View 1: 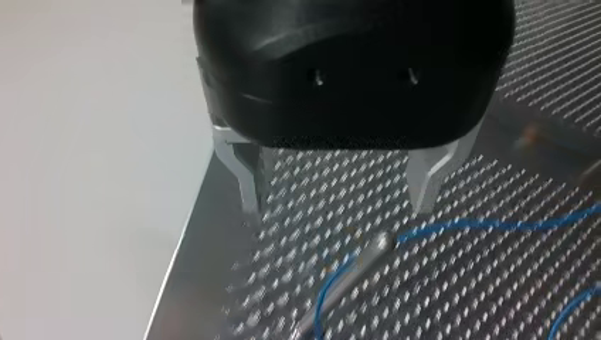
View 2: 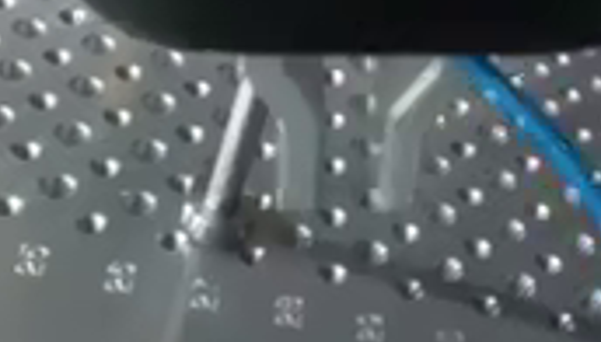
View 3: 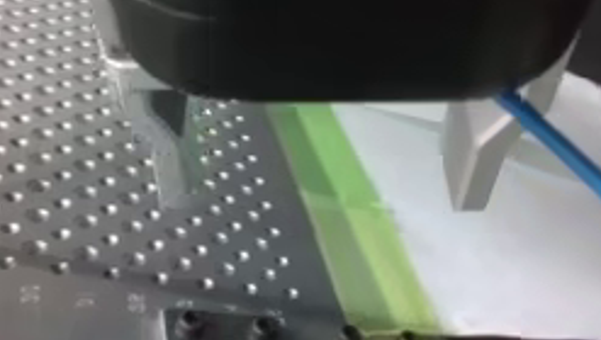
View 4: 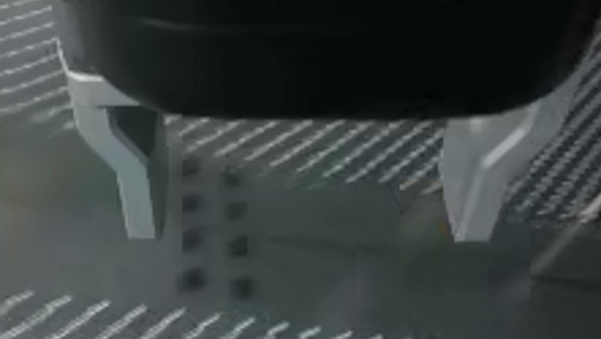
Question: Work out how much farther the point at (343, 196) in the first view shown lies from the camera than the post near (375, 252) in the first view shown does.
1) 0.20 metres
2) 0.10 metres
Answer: 1

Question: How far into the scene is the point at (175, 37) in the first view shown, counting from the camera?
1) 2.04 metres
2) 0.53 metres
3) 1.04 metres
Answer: 2

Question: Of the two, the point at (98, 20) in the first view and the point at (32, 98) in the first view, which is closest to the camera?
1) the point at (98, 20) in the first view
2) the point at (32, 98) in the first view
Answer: 2

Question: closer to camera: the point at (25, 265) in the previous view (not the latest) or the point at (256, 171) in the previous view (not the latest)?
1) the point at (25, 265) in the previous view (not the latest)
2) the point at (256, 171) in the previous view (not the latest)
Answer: 1

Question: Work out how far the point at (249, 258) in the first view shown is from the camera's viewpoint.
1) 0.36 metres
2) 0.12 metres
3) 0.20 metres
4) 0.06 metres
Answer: 1

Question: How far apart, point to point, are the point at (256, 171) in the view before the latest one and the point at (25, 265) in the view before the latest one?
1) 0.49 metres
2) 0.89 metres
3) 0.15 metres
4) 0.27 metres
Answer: 3

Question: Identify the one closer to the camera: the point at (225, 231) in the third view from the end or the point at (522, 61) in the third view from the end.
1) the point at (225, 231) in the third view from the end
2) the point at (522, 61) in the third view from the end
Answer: 1

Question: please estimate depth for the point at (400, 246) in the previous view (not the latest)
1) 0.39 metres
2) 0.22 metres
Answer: 1

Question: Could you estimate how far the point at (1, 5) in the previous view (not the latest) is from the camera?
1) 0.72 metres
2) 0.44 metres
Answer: 2

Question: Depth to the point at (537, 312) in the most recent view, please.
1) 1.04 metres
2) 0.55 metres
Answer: 2

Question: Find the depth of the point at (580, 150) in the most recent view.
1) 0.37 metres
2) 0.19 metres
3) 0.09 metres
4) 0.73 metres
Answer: 4

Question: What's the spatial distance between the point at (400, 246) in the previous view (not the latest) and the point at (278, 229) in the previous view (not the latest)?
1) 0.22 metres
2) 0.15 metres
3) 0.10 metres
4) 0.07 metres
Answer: 4

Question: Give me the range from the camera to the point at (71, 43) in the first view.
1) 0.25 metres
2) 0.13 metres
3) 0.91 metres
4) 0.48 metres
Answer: 4

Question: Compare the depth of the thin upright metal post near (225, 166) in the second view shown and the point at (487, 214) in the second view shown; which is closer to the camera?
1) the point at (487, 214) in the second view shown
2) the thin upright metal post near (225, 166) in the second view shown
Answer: 2

